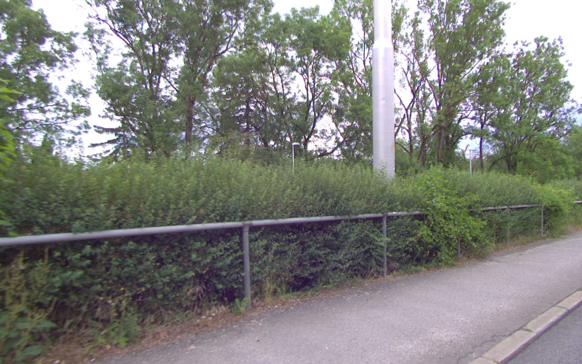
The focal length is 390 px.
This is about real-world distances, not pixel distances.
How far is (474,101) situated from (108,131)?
4372 cm

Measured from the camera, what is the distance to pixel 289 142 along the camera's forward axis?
2990cm

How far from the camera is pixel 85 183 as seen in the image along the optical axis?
317 centimetres

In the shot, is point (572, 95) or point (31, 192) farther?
point (572, 95)

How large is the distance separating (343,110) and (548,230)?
17.4 metres

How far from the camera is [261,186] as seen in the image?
4689 mm

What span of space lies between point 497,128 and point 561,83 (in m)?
7.58

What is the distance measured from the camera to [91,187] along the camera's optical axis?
3.26m

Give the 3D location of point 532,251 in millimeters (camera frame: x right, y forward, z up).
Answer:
(5173, 8642, -1427)

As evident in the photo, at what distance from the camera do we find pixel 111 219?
10.7 feet

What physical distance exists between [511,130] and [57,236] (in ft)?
139

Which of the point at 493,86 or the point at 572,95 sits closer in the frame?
the point at 493,86

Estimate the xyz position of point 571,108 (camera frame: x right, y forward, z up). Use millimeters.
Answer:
(30230, 43667, 7631)

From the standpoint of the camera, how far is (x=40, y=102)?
33.3 m

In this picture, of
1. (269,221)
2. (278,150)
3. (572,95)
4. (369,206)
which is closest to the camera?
(269,221)

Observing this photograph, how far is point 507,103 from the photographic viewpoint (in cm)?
3917

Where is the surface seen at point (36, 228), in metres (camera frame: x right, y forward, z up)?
(-1.97, 2.95, -0.35)

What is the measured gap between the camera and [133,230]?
3273 mm

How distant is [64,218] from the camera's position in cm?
307

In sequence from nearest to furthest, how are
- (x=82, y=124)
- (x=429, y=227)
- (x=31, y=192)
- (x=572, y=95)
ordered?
(x=31, y=192) → (x=429, y=227) → (x=82, y=124) → (x=572, y=95)

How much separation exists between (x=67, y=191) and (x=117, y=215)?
0.44m

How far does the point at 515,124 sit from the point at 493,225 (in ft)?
116

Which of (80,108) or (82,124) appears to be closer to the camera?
(80,108)
